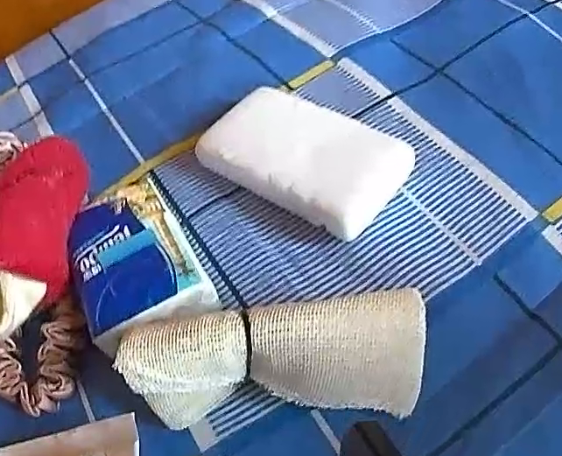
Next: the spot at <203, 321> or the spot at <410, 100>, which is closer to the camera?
The spot at <203, 321>.

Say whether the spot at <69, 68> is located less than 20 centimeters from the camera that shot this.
Nope.

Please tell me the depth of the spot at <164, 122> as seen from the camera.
30.4 centimeters.

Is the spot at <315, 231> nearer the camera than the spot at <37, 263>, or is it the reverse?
The spot at <37, 263>.

